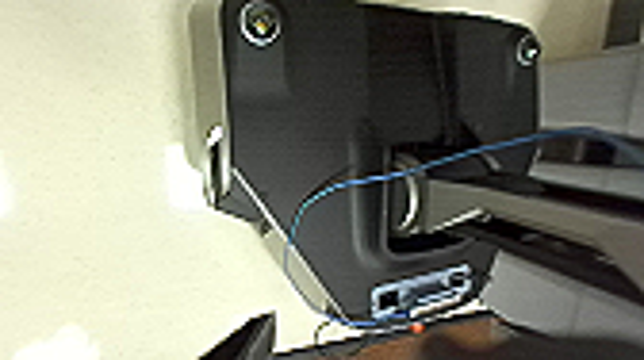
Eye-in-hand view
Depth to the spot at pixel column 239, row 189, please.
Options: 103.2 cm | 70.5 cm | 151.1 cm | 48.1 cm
48.1 cm
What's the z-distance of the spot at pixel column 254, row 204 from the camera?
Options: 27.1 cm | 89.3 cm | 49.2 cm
49.2 cm
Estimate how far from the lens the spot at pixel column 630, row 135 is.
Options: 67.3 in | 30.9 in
30.9 in
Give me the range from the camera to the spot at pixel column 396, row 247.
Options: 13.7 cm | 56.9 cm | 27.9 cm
56.9 cm
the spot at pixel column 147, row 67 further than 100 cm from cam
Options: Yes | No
No
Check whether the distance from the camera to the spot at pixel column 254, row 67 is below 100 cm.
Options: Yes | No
Yes
